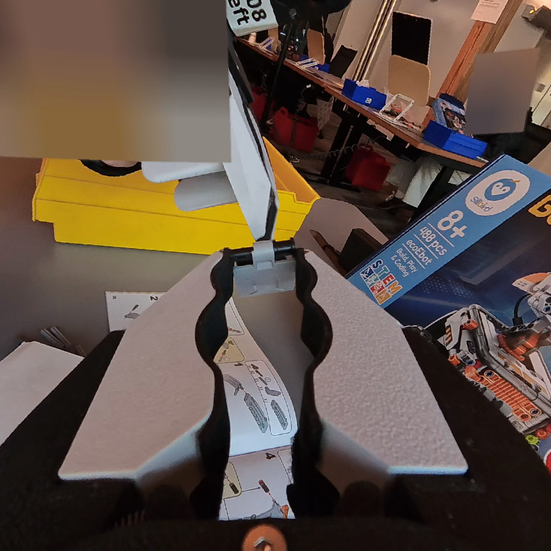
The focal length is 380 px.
depth of the spot at (400,139)
Use centimetres. No need to be exact. ~224 centimetres
depth of the spot at (235,174)
Use centimetres. No need to be exact. ~17 centimetres
depth of the spot at (456,173)
Use centimetres. No need to be exact. ~260 centimetres
depth of the spot at (408,261)
Use centimetres. No need to be exact. ~33 centimetres
